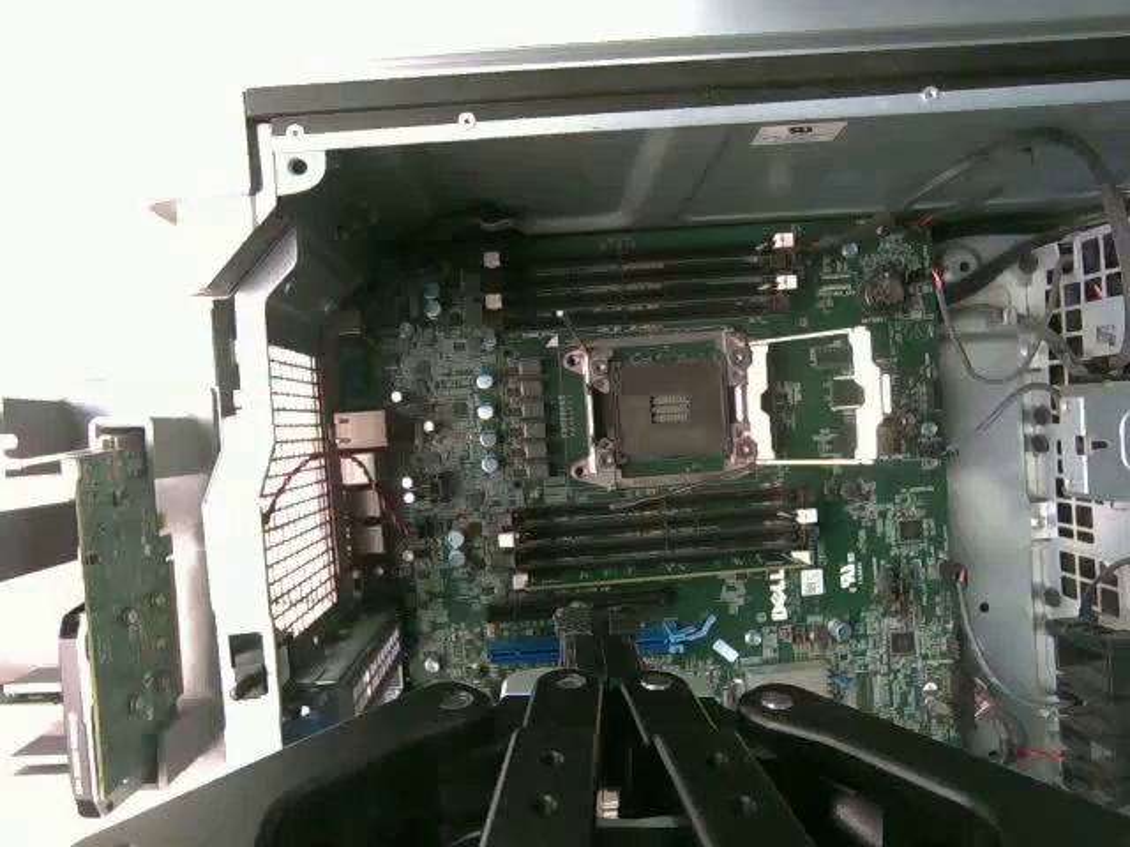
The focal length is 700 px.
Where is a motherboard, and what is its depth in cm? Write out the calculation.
Position in the image: (673, 431)
Edge pixels: (378, 498), (945, 479)
Size in pixels = √((945 − 378)² + (498 − 479)²) = 567 px
True size ≈ 29.0 cm
Distance = focal length × true size / size in pixels = 700 × 29.0 / 567 = 35.8 cm
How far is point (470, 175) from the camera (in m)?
0.269
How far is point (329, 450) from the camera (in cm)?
31.6
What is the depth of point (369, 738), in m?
0.092
